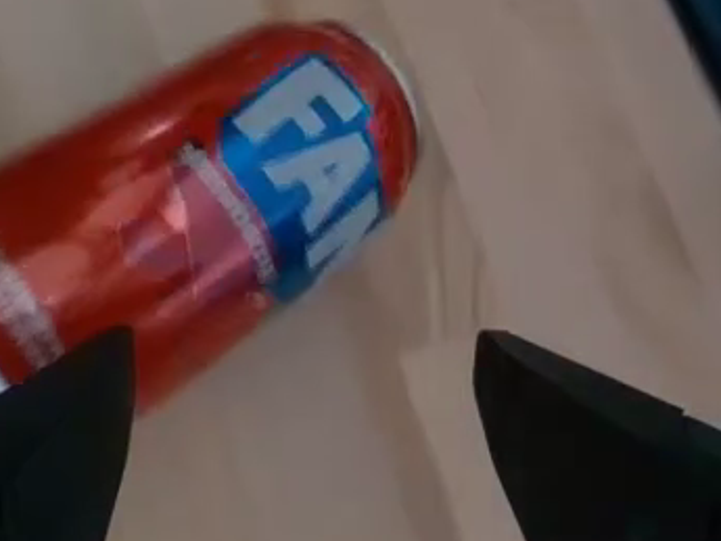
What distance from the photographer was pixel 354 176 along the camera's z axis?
0.523 feet

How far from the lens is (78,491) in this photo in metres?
0.07

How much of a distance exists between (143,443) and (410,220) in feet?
0.38

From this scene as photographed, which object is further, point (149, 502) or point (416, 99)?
point (416, 99)

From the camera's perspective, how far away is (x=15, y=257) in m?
0.12

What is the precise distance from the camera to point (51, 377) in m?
0.08

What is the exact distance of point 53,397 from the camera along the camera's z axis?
0.07 metres

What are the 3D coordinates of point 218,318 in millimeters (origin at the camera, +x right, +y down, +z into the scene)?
(-31, 10, 144)

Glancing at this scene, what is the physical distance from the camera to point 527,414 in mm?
97

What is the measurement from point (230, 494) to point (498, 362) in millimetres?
107

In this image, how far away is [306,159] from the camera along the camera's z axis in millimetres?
150

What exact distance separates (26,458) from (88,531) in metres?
0.02

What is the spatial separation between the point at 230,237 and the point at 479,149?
0.466ft

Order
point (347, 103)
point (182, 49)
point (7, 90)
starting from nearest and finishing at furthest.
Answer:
point (347, 103), point (7, 90), point (182, 49)

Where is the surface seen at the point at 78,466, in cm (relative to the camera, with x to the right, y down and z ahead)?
(-3.2, 2.2, 7.3)

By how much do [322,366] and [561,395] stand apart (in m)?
0.12

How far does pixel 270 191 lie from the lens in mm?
144

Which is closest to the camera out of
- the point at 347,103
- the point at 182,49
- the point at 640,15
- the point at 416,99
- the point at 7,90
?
the point at 347,103

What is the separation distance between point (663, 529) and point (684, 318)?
0.22 metres

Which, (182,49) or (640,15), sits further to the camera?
(640,15)

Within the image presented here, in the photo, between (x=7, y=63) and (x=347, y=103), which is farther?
(x=7, y=63)

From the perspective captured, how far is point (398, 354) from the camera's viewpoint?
0.22m

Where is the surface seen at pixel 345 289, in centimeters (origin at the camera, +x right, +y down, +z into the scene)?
(-0.5, 0.6, 21.6)
